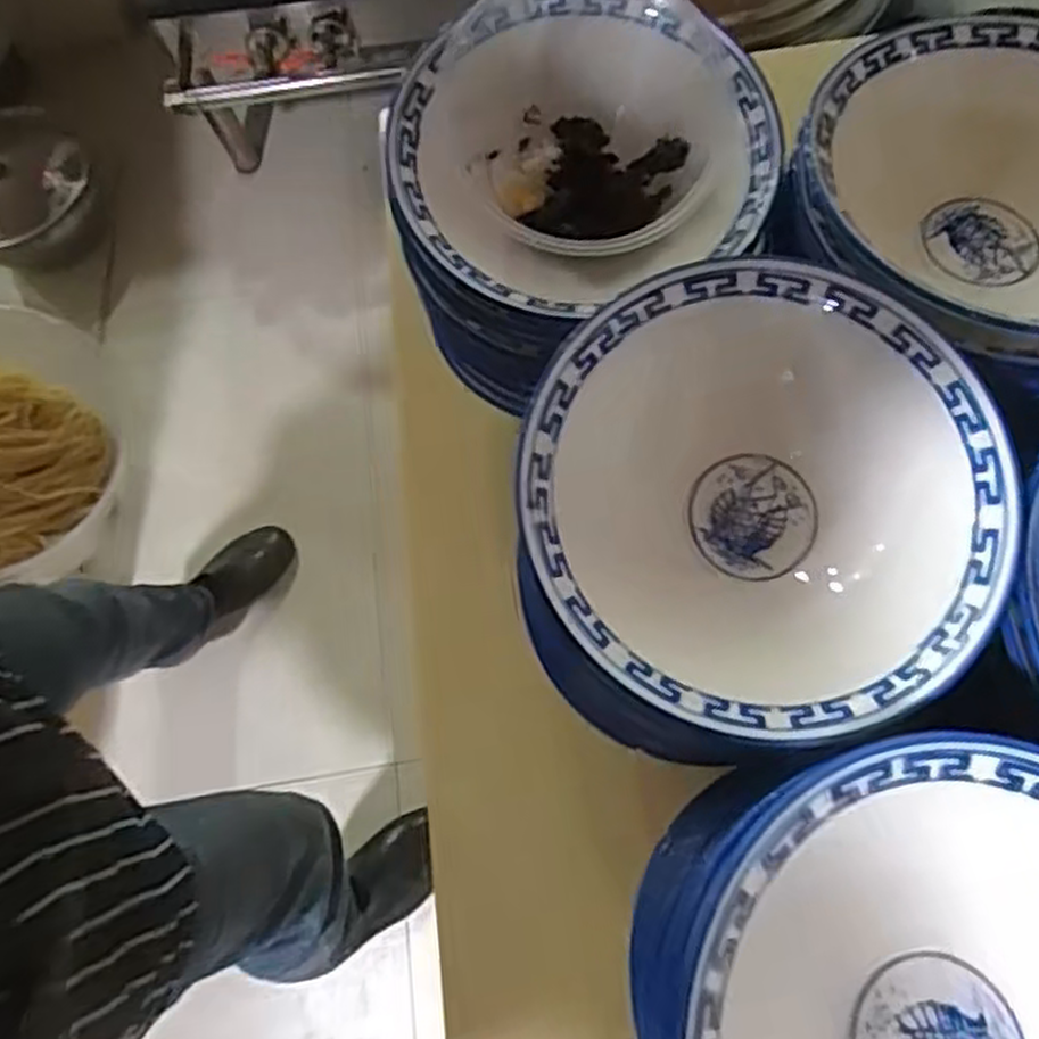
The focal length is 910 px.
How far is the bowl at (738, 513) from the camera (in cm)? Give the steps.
Endpoints: (735, 259), (735, 764)
True span ~ 21.9 cm
Span in the image = 764 - 259 = 505 px
Distance = focal length * true span / span in the image = 910 * 21.9 / 505 = 39.5 cm
